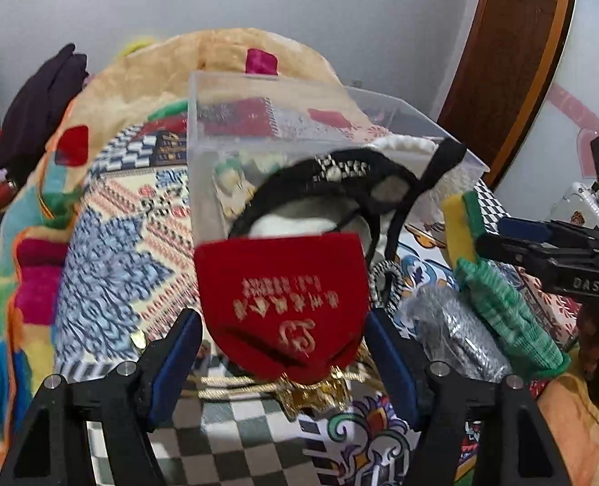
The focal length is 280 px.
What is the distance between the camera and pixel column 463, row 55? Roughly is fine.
149 cm
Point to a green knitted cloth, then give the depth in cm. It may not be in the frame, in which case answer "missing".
column 506, row 316, 12 cm
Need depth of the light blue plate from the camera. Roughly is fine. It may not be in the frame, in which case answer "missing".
missing
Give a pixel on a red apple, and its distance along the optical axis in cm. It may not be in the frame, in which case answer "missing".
missing
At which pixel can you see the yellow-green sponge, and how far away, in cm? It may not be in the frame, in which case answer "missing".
column 460, row 229, 20 cm
